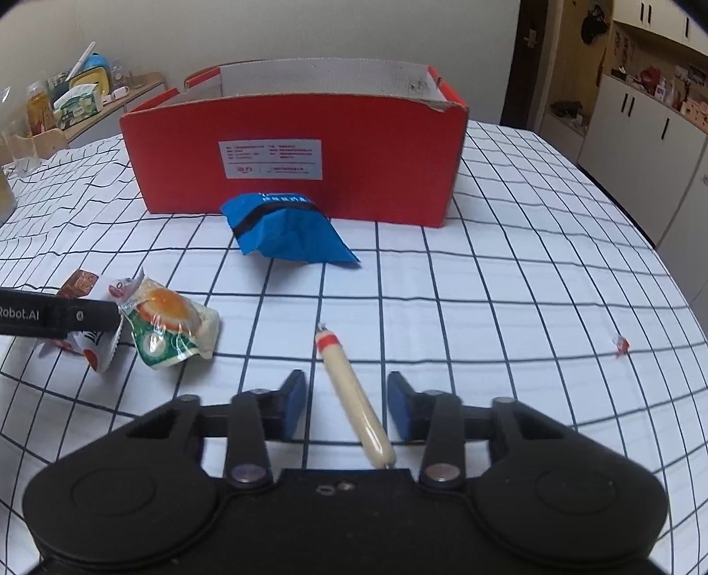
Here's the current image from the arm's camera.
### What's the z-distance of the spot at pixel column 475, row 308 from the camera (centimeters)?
20.0 cm

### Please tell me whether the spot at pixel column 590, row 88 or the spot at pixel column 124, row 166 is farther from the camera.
the spot at pixel column 590, row 88

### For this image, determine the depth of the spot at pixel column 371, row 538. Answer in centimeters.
4.1 cm

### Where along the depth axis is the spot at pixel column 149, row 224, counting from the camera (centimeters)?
25.8 cm

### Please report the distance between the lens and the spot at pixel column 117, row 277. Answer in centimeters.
21.4 cm

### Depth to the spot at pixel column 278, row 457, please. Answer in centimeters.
13.8 cm

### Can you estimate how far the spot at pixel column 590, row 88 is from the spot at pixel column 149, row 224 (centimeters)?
305.2 cm

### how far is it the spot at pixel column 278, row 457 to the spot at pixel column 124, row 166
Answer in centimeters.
43.5 cm

